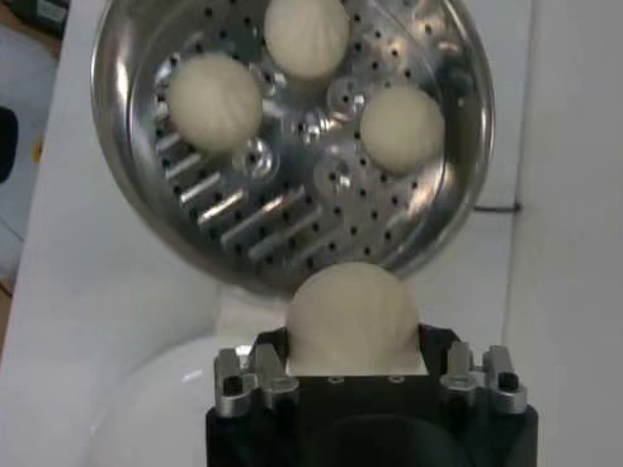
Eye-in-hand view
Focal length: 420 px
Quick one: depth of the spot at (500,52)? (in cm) 57.9
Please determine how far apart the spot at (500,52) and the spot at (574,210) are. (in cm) 25.7
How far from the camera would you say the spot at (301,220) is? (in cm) 37.0
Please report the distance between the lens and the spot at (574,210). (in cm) 46.9
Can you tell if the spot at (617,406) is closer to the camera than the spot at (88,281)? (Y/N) Y
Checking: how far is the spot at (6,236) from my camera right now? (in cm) 91.8
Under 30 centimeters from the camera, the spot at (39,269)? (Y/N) N
